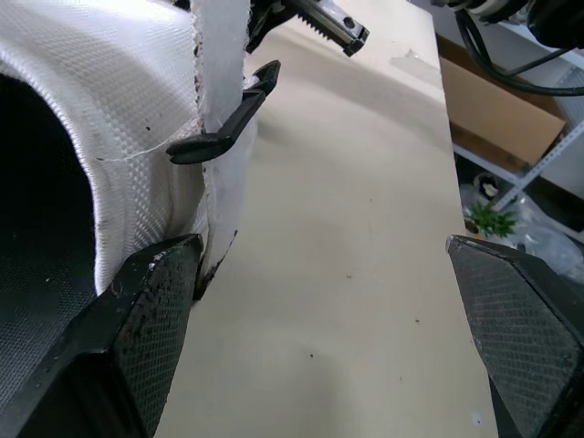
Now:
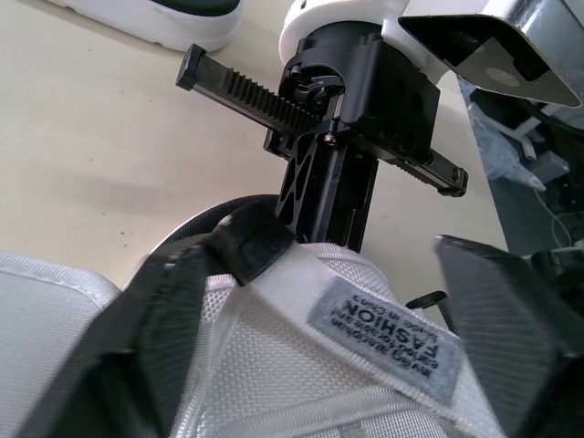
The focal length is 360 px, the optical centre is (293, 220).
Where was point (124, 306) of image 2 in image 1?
on the gripper
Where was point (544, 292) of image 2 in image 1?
on the gripper
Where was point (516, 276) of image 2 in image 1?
on the gripper
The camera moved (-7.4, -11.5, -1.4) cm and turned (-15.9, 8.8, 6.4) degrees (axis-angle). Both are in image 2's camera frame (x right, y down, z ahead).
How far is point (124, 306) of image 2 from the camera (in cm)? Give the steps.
In image 1: it moves with the camera, so can't triangulate
Depth ~ 6.5 cm
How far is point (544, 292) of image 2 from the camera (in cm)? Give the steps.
In image 1: it moves with the camera, so can't triangulate
Depth ~ 6.5 cm
